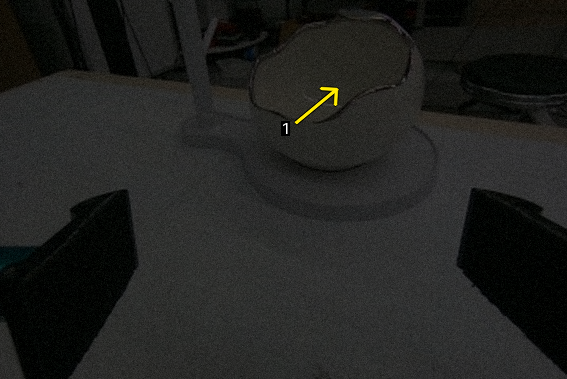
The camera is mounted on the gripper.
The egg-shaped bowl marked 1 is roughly 4.7 in across.
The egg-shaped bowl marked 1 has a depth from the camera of 11.9 in.
